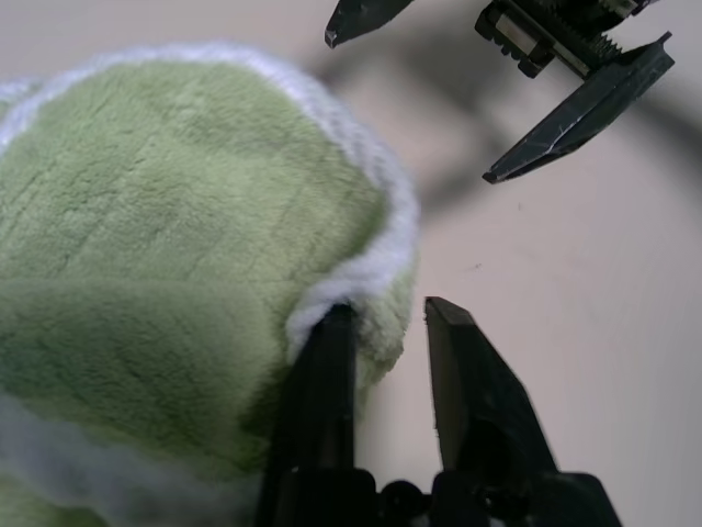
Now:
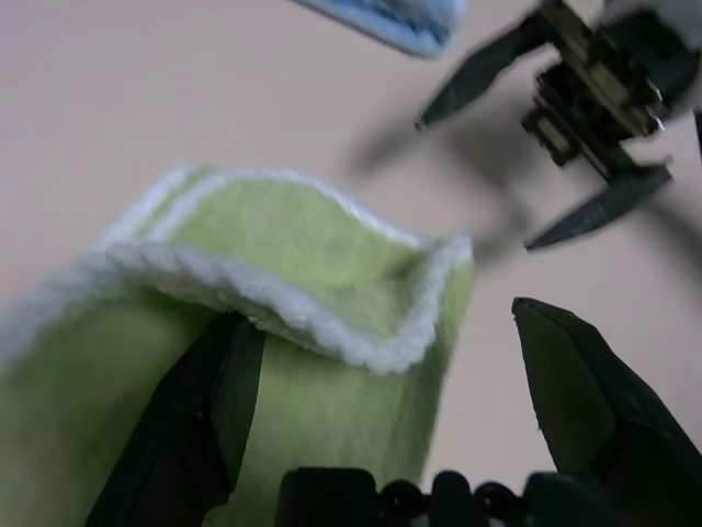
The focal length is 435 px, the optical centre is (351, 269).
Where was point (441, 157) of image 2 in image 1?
[391, 78]
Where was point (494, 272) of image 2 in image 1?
[461, 211]
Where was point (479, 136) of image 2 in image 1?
[441, 49]
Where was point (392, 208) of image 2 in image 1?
hidden
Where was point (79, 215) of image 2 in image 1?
out of view
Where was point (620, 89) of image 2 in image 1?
out of view
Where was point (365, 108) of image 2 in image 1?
[292, 26]
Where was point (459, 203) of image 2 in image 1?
[415, 132]
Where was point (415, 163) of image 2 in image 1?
[357, 87]
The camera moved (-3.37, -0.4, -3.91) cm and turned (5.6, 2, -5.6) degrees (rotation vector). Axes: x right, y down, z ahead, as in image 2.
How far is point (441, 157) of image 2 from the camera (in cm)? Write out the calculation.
Same point in image 1: (391, 78)
Lens distortion: small
Without the rotation = (391, 78) rotated by (-5.6, -2, 5.6) degrees = (390, 131)
Shift in x = 390 - 441 = -51 px
Pixels from centre = 390 - 351 = 39 px
Depth = (focal length * move right - pixels from centre * move ahead) / shift = (435 * (-3.37) - 39 * (-3.91)) / (-51) = (-1465.95 - (-152.49)) / (-51) = -1313.46 / (-51) = 25.8 cm
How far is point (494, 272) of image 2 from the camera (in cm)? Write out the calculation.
Same point in image 1: (461, 211)
Lens distortion: small
Without the rotation = (461, 211) rotated by (-5.6, -2, 5.6) degrees = (447, 264)
Shift in x = 447 - 494 = -47 px
Pixels from centre = 447 - 351 = 96 px
Depth = (focal length * move right - pixels from centre * move ahead) / shift = (435 * (-3.37) - 96 * (-3.91)) / (-47) = (-1465.95 - (-375.36)) / (-47) = -1090.59 / (-47) = 23.2 cm
